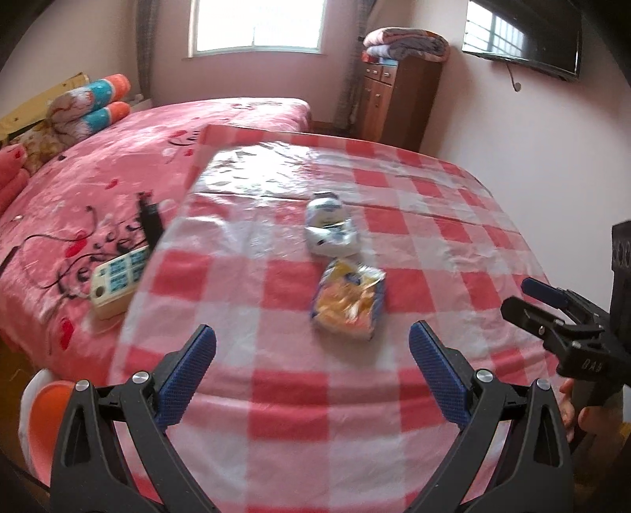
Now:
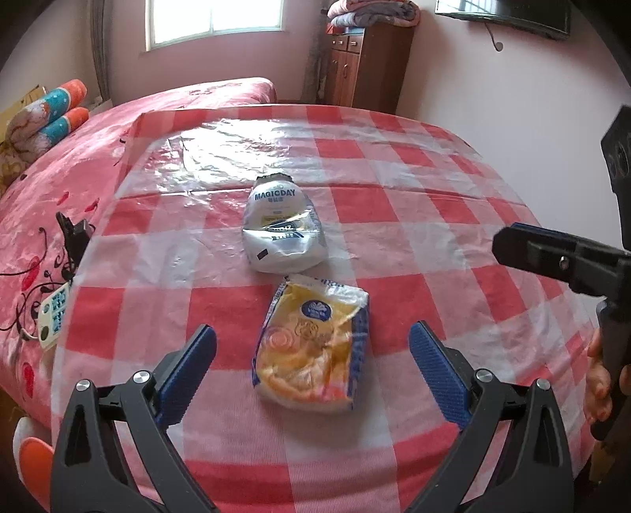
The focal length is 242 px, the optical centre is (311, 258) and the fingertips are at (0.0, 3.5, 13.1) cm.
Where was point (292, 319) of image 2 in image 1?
[338, 281]
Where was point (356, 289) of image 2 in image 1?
[378, 270]
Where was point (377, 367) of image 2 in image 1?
[388, 319]
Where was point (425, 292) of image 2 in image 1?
[423, 281]
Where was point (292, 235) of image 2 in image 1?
[339, 233]
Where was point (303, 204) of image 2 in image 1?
[346, 215]
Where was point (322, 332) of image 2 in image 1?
[356, 291]
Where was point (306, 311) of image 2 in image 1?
[347, 278]
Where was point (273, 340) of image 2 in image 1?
[327, 291]
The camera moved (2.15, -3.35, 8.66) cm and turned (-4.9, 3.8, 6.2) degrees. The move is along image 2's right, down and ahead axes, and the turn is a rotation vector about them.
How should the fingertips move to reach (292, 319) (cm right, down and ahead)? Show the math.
Same point in image 1: (338, 281)
Lens distortion: small
Corrected for the turn = (338, 281) rotated by (4.9, -3.8, -6.2) degrees = (323, 258)
Shift in y = 258 − 319 = -61 px
Pixels from centre = 258 − 258 = 0 px
Depth = (focal length × move down − pixels from centre × move ahead) ÷ shift = (242 × (-3.35) − 0 × 8.66) ÷ (-61) = (-810.7 − 0) ÷ (-61) = -810.7 ÷ (-61) = 13.3 cm
Right of the camera ≈ -1.1 cm
Down from the camera ≈ 3.5 cm
Offset = (right, down, depth) − fingertips = (-1.1, 3.5, 13.3) − (0.0, 3.5, 13.1) = (-1.1, 0.0, 0.2) cm
Would the fingertips close on that exact spot? yes
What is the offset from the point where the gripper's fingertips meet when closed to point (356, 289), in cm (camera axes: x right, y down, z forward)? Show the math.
Same point in image 1: (378, 270)
Lens distortion: small
Corrected for the turn = (378, 270) rotated by (4.9, -3.8, -6.2) degrees = (361, 243)
Shift in y = 243 − 289 = -46 px
Pixels from centre = 243 − 258 = -15 px
Depth = (focal length × move down − pixels from centre × move ahead) ÷ shift = (242 × (-3.35) − (-15) × 8.66) ÷ (-46) = (-810.7 − (-129.9)) ÷ (-46) = -680.8 ÷ (-46) = 14.8 cm
Right of the camera = (x − centre x) × depth ÷ focal length = (356 − 311) × 14.8 ÷ 242 = 2.8 cm
Down from the camera = (y − centre y) × depth ÷ focal length = (289 − 258) × 14.8 ÷ 242 = 1.9 cm
Offset = (right, down, depth) − fingertips = (2.8, 1.9, 14.8) − (0.0, 3.5, 13.1) = (2.8, -1.6, 1.7) cm
Would the fingertips close on that exact spot? no
